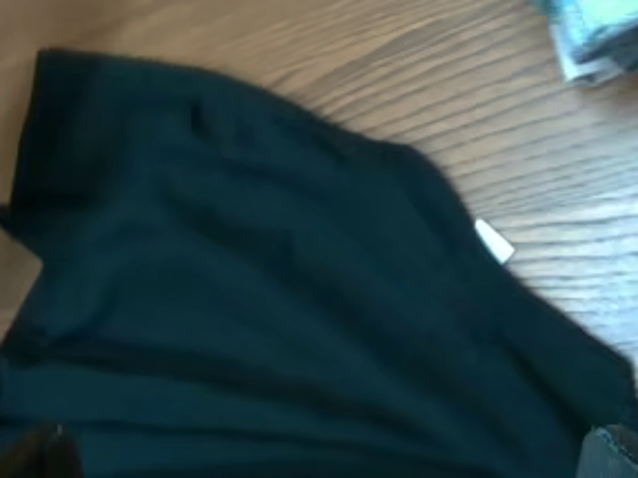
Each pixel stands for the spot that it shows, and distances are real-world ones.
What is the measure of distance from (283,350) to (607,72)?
9.44 inches

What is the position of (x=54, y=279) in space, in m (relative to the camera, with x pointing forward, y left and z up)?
(0.549, 0.200, -0.030)

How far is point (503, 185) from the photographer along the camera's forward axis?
38.5 cm

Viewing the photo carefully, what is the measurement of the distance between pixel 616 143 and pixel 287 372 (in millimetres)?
226

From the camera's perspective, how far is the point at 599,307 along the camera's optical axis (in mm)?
354

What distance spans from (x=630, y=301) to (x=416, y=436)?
13.1 centimetres

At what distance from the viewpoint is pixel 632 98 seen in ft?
1.165

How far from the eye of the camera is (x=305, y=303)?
436 millimetres

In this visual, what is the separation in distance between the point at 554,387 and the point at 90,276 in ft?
1.095

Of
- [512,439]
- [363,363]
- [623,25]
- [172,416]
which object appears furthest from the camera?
[172,416]

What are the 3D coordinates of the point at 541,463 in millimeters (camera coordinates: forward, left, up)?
(355, -108, -109)

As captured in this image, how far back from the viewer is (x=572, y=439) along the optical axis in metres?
0.349

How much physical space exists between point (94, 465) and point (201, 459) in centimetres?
9.7

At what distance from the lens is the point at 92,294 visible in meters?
0.527

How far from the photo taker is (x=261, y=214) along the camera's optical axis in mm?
461

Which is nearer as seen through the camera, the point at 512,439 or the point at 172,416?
the point at 512,439

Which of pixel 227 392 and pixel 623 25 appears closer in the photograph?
pixel 623 25

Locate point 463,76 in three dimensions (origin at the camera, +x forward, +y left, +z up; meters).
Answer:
(0.402, -0.082, 0.092)

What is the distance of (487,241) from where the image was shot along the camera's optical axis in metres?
0.386

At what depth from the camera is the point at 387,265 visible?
411 millimetres

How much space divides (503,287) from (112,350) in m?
0.285

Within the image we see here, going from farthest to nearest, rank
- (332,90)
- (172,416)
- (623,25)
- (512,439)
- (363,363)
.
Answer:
(172,416), (332,90), (363,363), (512,439), (623,25)
